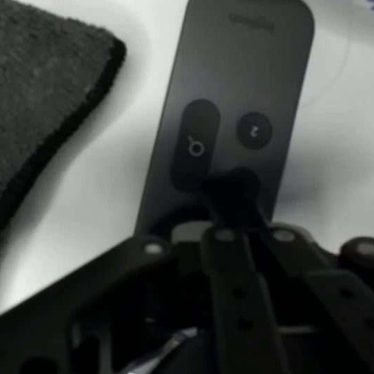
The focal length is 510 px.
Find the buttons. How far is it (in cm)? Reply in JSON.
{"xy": [254, 132], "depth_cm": 18.2}
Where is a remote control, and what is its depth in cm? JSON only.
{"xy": [239, 61], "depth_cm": 18.1}
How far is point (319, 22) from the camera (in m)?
0.185
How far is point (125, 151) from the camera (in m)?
0.181
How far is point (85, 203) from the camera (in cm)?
18.1
